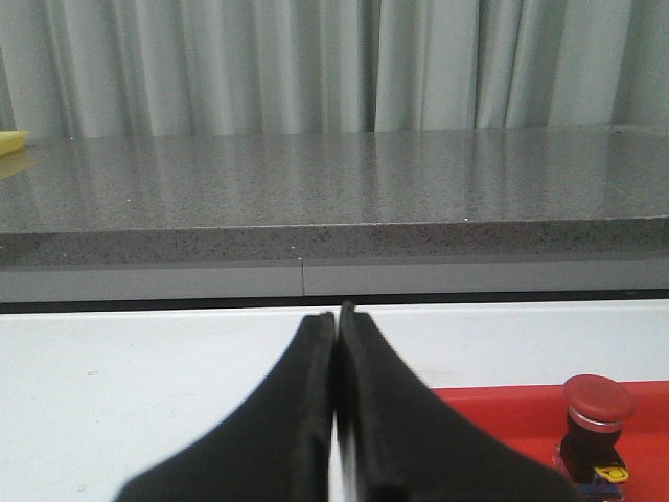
The z-distance from the camera to the red button @ [598, 416] is 0.290 m.
The surface at [202, 368] sits 0.472 m from the camera.
Measured from the camera, the closer of the surface at [24, 279] and the surface at [258, 96] is the surface at [24, 279].
The surface at [260, 54] is at a depth of 1.020 m.
Between the surface at [258, 96] and the surface at [628, 47], the distance is 0.721 m.
Along the camera's viewing axis, the surface at [416, 76] is 1.012 m out.
The straight-line distance between the red button @ [598, 416] and the surface at [416, 76] is 0.827 m.
The distance separating the surface at [260, 54] and the surface at [24, 279] is roughly 0.628 m.
